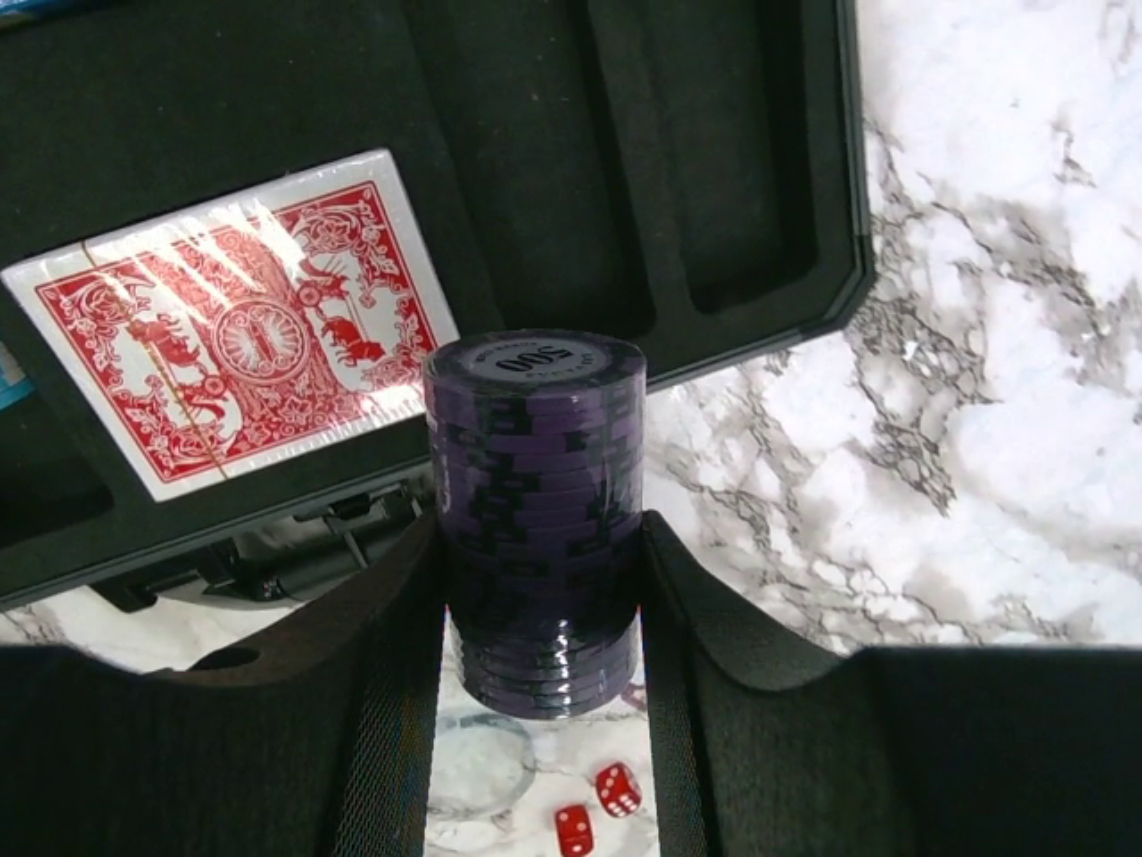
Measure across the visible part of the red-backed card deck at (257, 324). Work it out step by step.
True size ≈ 8.9 cm
Opposite edges: (79, 386), (430, 266)
Apparent size = sqrt((430 - 79)^2 + (386 - 266)^2) = 371 px
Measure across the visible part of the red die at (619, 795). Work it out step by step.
True size ≈ 2.5 cm
Opposite edges: (608, 767), (627, 813)
Apparent size = sqrt((627 - 608)^2 + (813 - 767)^2) = 50 px
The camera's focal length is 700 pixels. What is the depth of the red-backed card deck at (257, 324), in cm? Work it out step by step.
Depth = focal length * true size / apparent size = 700 * 8.9 / 371 = 16.8 cm
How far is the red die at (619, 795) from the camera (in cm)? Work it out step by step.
Depth = focal length * true size / apparent size = 700 * 2.5 / 50 = 35.0 cm
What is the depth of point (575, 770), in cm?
34.9
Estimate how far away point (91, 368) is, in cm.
16.5
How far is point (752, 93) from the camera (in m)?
0.197
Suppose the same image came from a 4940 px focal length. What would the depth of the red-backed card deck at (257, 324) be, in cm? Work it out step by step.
Depth = focal length * true size / apparent size = 4940 * 8.9 / 371 = 118.5 cm
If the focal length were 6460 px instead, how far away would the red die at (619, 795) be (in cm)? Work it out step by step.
Depth = focal length * true size / apparent size = 6460 * 2.5 / 50 = 323.0 cm
